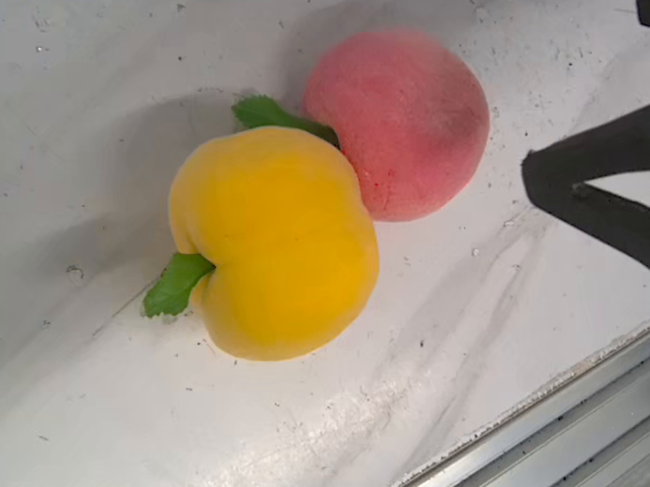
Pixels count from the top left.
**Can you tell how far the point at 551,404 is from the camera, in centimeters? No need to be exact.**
34 cm

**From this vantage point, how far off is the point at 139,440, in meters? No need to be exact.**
0.24 m

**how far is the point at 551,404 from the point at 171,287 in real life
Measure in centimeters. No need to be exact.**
23 cm

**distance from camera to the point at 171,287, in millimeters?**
202 mm

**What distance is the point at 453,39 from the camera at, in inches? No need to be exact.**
13 in

